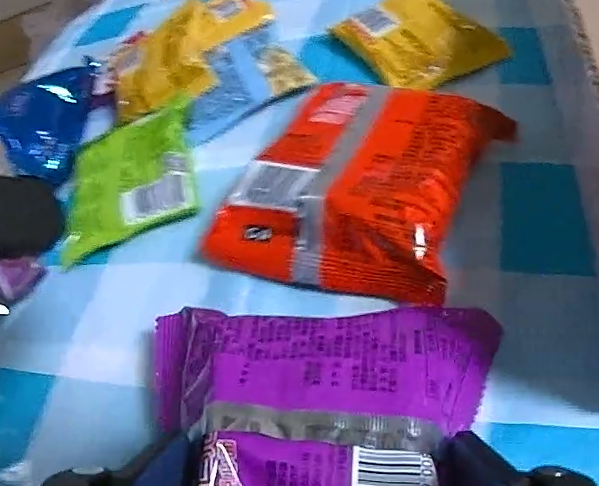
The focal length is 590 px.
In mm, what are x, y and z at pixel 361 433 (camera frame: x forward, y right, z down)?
(122, 13, 40)

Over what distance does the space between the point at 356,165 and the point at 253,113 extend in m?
0.103

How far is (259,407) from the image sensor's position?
13.0cm

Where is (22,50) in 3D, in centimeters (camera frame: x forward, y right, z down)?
(116.0, -60.6, -43.5)

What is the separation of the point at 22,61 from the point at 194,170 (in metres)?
1.127

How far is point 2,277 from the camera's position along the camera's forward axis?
0.129m

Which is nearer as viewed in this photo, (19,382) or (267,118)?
(19,382)

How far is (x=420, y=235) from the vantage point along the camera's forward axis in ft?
0.625

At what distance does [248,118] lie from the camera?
296 millimetres

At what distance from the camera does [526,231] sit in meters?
0.208

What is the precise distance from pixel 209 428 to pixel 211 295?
0.104 m

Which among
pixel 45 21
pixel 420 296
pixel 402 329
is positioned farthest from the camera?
pixel 45 21

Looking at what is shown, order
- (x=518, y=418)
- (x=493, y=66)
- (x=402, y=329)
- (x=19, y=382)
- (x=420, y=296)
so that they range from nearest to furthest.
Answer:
(x=402, y=329)
(x=518, y=418)
(x=420, y=296)
(x=19, y=382)
(x=493, y=66)

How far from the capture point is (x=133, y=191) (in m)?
0.266

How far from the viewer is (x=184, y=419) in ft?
0.451

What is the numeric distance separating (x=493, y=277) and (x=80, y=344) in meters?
0.166

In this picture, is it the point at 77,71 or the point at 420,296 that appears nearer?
the point at 420,296

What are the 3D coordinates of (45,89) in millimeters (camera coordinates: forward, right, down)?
(304, -141, -88)

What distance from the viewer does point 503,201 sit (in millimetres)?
221

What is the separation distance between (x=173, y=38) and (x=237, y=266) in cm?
16.0

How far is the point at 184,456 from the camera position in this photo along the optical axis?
0.402 feet

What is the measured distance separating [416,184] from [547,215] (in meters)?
0.055

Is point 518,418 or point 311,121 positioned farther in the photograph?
point 311,121
